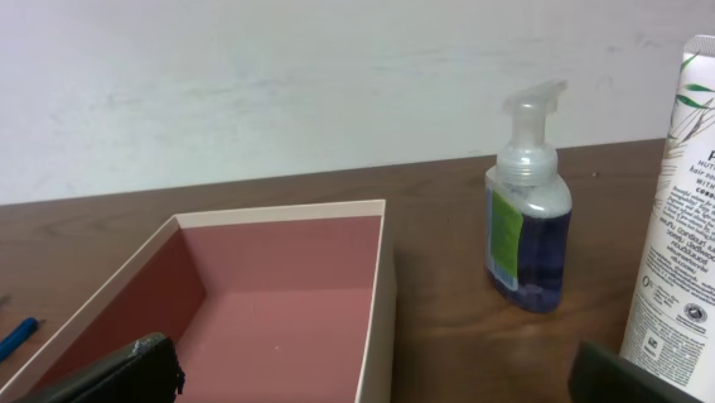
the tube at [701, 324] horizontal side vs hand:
right
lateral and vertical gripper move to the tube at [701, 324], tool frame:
14.7 cm right and 4.5 cm down
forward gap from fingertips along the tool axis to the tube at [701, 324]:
7.4 cm
